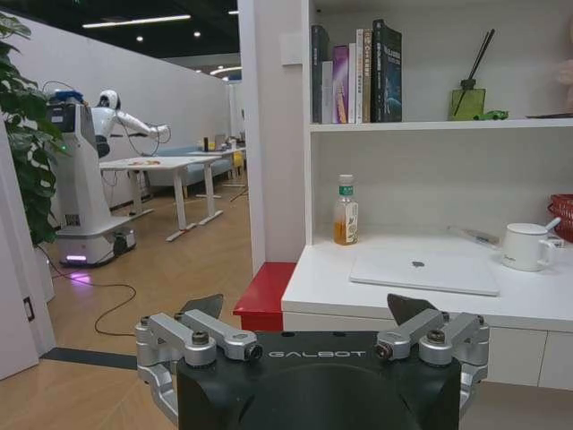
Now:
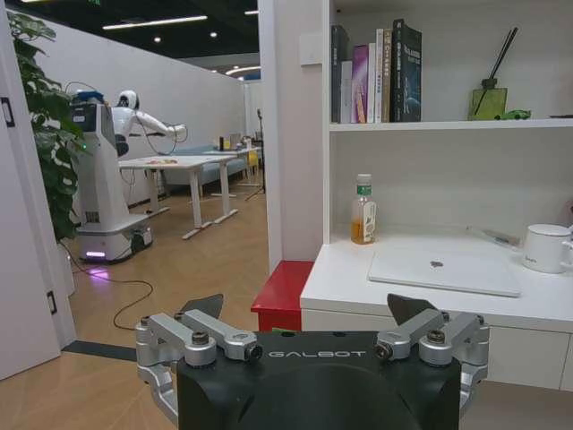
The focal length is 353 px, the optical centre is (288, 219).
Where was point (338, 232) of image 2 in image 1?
[321, 233]
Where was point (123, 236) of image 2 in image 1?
[104, 238]
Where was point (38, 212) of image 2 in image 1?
[13, 216]
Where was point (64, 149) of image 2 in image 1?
[41, 150]
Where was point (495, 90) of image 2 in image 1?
[474, 91]
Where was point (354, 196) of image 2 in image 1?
[336, 197]
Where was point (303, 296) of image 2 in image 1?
[285, 299]
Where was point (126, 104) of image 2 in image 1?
[107, 104]
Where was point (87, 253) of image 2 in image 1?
[67, 256]
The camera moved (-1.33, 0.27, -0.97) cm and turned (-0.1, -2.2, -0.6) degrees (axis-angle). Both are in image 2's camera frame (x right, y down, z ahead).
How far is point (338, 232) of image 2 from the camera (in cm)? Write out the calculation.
In image 1: (321, 233)
Lens distortion: small
Corrected for the turn = (321, 233) rotated by (0.1, 2.2, 0.6) degrees = (335, 233)
Disparity in x = 335 - 338 = -3 px, too small to triangulate
Estimated depth ≈ 115.0 cm
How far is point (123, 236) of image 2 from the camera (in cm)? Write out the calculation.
In image 1: (104, 238)
Lens distortion: small
Corrected for the turn = (104, 238) rotated by (0.1, 2.2, 0.6) degrees = (121, 235)
Disparity in x = 121 - 123 = -2 px, too small to triangulate
Estimated depth ≈ 299.5 cm
